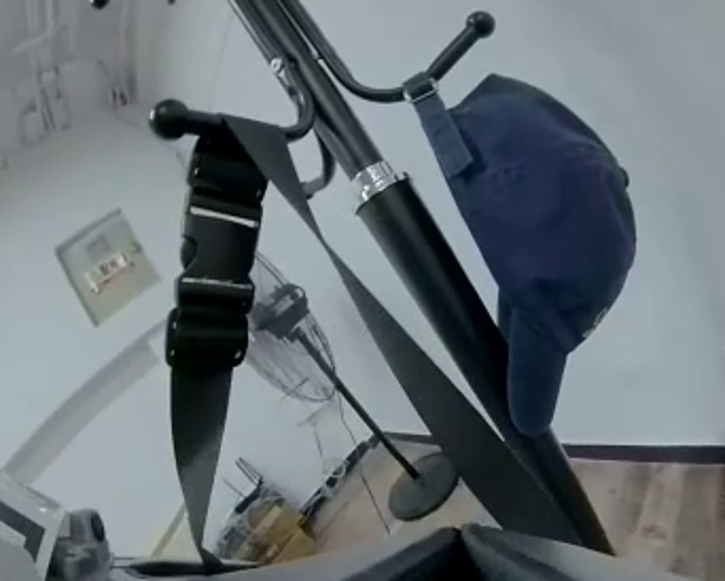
(1) Find the real distance, not the image one, between the dark blue cap at [547, 249] and the point at [637, 348]. Report lengths in m.
Solution: 0.734 meters
(2) The dark blue cap at [547, 249] is how far from the camera in m?
Solution: 0.171 meters
(3) which one closer to camera, the point at [637, 348] or the pole at [388, 215]?
Solution: The pole at [388, 215]
(4) Where along the depth axis is the point at [319, 314], counting from the camera in m?
Solution: 1.832 meters
(5) Which one is farther, camera-wise: the point at [367, 450] or the point at [531, 234]?
Solution: The point at [367, 450]
(6) Which is nearer to the camera, would you say: the point at [643, 340] or the point at [490, 179]?
Solution: The point at [490, 179]
(7) So how far away from us is the point at [526, 261] in this picture in m?
Solution: 0.176 meters
